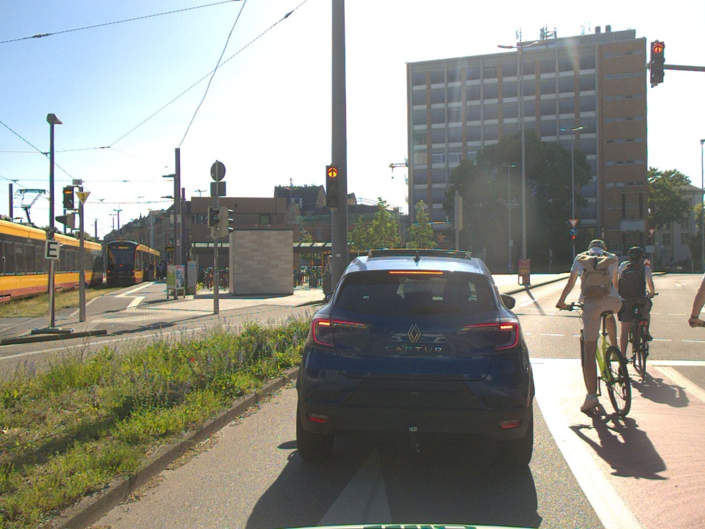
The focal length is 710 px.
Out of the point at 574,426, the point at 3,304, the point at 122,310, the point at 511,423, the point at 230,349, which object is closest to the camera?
the point at 511,423

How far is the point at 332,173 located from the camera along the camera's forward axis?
46.3ft

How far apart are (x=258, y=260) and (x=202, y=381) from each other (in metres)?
24.5

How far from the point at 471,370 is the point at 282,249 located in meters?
28.1

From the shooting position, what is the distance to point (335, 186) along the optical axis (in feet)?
46.4

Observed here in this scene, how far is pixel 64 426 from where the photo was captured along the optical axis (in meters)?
6.05

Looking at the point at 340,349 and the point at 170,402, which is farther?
the point at 170,402

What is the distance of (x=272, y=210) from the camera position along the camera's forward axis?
70.4 metres

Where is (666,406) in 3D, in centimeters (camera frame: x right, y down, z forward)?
(340, 146, 756)

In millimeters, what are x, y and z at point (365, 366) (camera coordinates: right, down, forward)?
(95, 677, 4979)

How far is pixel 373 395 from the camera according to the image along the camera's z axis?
197 inches

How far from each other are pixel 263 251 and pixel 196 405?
25.9 m

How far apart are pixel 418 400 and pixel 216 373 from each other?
430cm

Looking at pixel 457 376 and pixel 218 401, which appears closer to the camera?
pixel 457 376

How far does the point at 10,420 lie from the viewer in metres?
6.14

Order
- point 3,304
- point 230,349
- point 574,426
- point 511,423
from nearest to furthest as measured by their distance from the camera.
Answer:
point 511,423 → point 574,426 → point 230,349 → point 3,304

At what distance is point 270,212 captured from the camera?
70347 mm

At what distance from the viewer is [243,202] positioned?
69.8 meters

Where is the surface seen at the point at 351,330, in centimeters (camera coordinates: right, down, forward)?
(-1, 44, 501)

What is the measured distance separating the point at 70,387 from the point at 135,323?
12068mm

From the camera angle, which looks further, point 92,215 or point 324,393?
point 92,215

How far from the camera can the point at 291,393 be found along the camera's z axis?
8.30 m

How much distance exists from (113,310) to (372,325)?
20.7m
